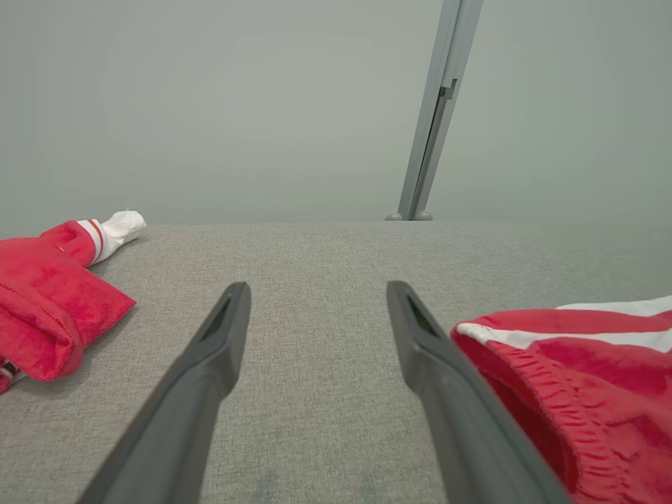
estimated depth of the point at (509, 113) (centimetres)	69
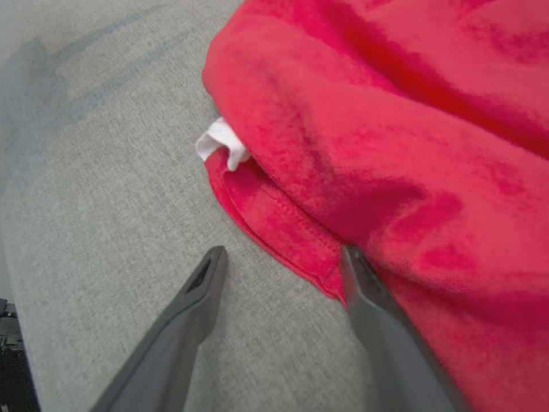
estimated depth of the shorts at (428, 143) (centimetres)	9
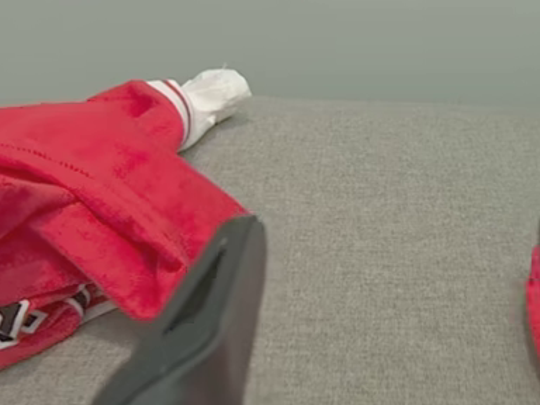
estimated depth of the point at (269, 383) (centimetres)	25
